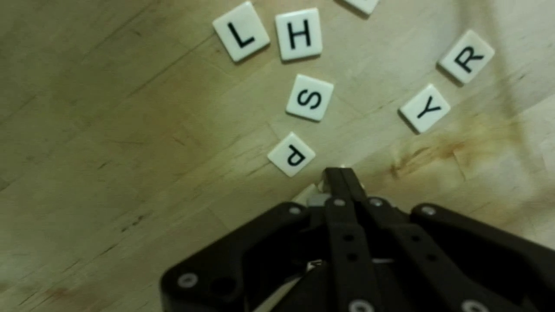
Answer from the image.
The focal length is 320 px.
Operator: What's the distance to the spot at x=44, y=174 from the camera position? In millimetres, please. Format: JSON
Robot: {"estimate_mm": 164}
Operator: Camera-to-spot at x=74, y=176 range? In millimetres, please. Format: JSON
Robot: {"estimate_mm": 166}
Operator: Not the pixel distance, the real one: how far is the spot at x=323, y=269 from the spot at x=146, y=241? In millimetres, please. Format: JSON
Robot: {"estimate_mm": 133}
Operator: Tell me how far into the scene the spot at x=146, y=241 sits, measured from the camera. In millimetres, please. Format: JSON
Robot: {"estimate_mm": 187}
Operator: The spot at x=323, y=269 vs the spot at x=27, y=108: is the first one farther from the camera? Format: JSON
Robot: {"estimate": false}
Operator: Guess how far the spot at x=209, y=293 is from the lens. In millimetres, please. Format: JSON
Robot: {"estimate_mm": 85}
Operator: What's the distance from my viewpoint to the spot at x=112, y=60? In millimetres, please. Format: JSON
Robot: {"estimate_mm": 142}
